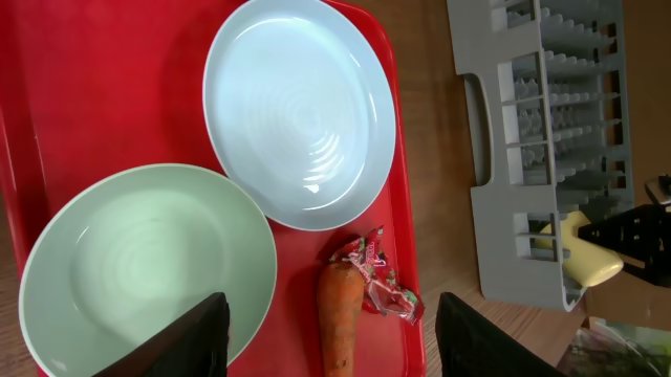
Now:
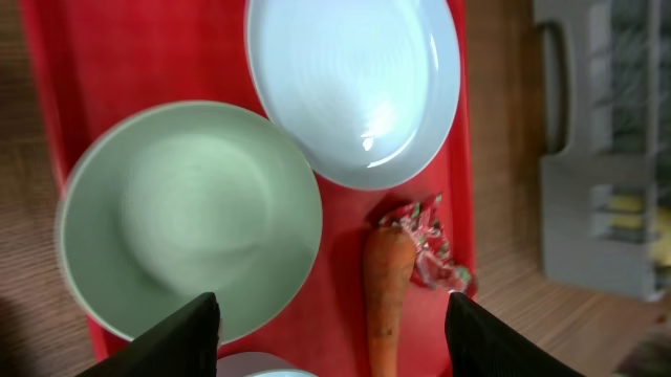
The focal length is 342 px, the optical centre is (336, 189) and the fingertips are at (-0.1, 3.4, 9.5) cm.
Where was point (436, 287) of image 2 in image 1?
[387, 313]
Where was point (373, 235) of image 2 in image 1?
[325, 271]
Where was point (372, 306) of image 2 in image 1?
[327, 339]
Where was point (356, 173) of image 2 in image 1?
[307, 215]
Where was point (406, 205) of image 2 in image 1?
[353, 241]
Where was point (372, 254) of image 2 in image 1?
[325, 290]
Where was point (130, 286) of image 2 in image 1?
[87, 341]
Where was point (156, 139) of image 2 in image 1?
[116, 198]
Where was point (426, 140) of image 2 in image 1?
[369, 181]
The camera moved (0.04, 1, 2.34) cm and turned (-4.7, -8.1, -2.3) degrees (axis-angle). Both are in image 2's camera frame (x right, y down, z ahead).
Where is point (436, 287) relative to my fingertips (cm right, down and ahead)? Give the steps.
Same point in image 1: (387, 313)
Lens distortion: small
Without the rotation = (387, 313) rotated by (4.7, 8.1, 2.3) degrees = (431, 288)
Parallax in x = 431 − 436 = -5 px, too small to triangulate
Depth by eye ≈ 31.0 cm
Right of the camera = (x − centre x) × depth ÷ focal length = (436 − 336) × 31.0 ÷ 342 = 9.1 cm
Down from the camera = (y − centre y) × depth ÷ focal length = (287 − 189) × 31.0 ÷ 342 = 8.9 cm
Offset = (right, down, depth) − fingertips = (9.1, 8.9, 31.0) − (-0.1, 3.4, 9.5) = (9.2, 5.5, 21.5) cm
Is that point where the fingertips would close? no
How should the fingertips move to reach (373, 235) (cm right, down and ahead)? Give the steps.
Same point in image 1: (325, 271)
Lens distortion: small
Without the rotation = (325, 271) rotated by (4.7, 8.1, 2.3) degrees = (371, 243)
Parallax in y = 243 − 235 = 8 px, too small to triangulate
Depth by eye ≈ 25.8 cm
Right of the camera = (x − centre x) × depth ÷ focal length = (373 − 336) × 25.8 ÷ 342 = 2.8 cm
Down from the camera = (y − centre y) × depth ÷ focal length = (235 − 189) × 25.8 ÷ 342 = 3.5 cm
Offset = (right, down, depth) − fingertips = (2.8, 3.5, 25.8) − (-0.1, 3.4, 9.5) = (2.9, 0.1, 16.3) cm
Is that point where the fingertips would close? no
